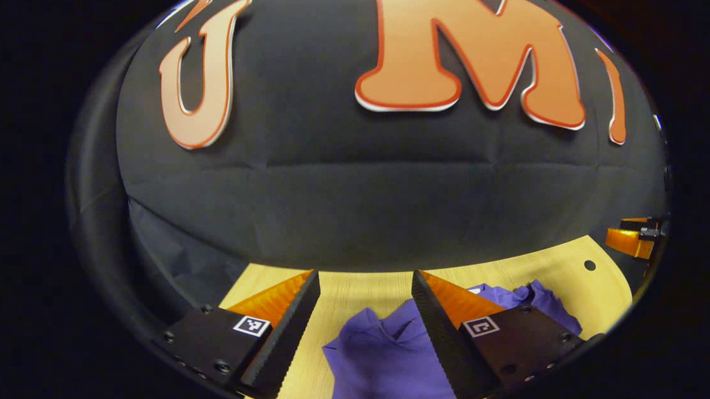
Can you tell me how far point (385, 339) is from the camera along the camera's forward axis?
284mm

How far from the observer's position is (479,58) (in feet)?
0.495

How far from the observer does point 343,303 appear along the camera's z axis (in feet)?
1.277

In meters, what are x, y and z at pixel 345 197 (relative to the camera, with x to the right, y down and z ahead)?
(-0.015, -0.003, 0.311)

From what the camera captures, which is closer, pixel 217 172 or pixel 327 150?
pixel 327 150

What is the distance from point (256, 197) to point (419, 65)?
13.44 inches

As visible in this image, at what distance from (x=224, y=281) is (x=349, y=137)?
689 millimetres

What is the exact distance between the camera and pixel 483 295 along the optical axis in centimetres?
32.7

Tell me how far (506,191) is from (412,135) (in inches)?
7.81

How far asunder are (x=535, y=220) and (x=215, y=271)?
915mm

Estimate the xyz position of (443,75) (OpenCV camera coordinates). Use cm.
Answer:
(10.2, -16.6, 17.9)

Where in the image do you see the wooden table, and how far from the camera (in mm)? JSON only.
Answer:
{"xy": [367, 287], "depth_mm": 426}

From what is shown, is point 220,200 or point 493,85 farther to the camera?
point 220,200

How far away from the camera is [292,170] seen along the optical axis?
0.292 m

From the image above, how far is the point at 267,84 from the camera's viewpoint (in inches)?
8.57

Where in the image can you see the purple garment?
(383,357)

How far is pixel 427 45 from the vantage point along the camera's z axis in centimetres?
15.8

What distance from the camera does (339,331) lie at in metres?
0.314

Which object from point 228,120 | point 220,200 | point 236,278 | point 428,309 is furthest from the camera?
point 236,278
